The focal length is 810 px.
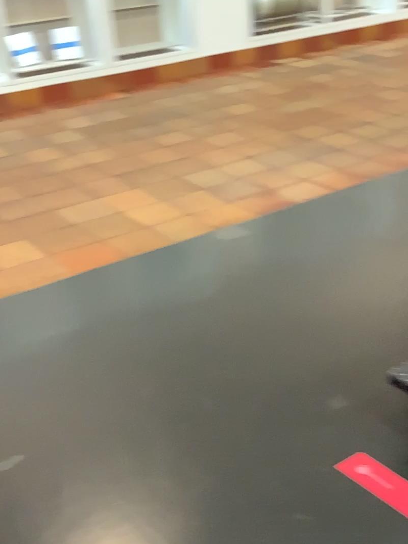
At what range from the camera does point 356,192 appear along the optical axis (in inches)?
165

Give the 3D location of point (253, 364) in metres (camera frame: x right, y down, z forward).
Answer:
(0.17, 0.32, 2.73)

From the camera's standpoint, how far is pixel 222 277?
11.1 feet

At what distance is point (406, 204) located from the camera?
13.1ft

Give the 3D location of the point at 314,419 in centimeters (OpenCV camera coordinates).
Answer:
(34, 45, 243)

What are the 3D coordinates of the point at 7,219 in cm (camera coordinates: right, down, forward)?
(-96, -25, 408)

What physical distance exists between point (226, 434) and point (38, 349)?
34.1 inches

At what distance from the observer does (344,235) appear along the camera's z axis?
12.1 feet

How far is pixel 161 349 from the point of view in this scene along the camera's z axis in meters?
2.87

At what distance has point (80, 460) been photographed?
2320 millimetres

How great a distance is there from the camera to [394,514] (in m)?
2.02

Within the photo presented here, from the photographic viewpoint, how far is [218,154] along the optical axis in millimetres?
4859

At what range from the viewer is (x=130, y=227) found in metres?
3.91
